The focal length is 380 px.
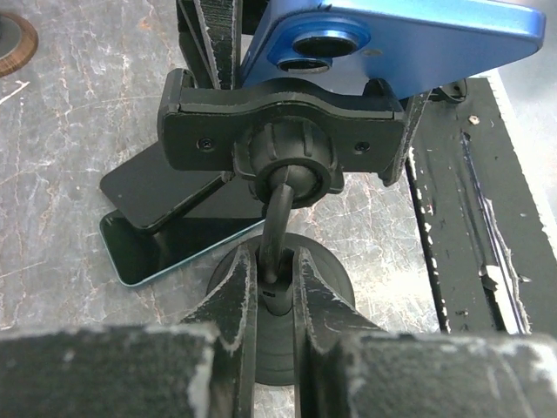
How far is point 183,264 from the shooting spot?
0.31 metres

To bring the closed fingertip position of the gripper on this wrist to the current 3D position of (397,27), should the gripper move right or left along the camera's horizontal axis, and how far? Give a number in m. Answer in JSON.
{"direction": "right", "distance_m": 0.025}

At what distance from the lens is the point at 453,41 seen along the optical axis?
89mm

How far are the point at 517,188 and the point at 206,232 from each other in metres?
0.29

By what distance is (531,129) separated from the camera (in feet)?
1.28

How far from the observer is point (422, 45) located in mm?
91

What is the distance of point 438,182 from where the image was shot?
1.167ft

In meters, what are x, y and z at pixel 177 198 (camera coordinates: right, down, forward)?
(-0.084, -0.009, 0.315)

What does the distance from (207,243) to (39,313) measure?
0.13m

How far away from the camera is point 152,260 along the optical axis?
11.72 inches

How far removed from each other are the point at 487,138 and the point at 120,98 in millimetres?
373

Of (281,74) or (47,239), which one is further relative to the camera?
(47,239)

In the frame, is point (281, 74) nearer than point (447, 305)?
Yes

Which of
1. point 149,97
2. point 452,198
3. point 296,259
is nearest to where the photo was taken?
point 296,259

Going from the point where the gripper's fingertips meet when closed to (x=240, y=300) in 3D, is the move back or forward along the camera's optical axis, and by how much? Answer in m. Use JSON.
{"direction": "back", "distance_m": 0.057}

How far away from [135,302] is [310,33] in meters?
0.26

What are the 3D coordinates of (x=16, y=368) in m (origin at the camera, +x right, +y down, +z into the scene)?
(-0.023, 0.014, 0.033)

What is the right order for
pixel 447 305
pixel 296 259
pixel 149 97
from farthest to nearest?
pixel 149 97 → pixel 447 305 → pixel 296 259

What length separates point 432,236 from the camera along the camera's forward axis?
1.086ft

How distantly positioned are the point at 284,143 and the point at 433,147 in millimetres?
314

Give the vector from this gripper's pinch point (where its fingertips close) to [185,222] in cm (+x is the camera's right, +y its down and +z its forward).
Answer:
(-7.8, -0.8, 16.3)

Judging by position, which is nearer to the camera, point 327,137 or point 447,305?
point 327,137

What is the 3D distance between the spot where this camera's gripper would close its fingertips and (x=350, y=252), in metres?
0.18

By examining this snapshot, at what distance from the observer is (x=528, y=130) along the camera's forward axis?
389 millimetres

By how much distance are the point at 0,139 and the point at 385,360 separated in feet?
1.36

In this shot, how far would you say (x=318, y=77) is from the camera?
108 mm

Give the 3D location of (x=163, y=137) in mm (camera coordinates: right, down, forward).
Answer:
(-34, -21, 112)
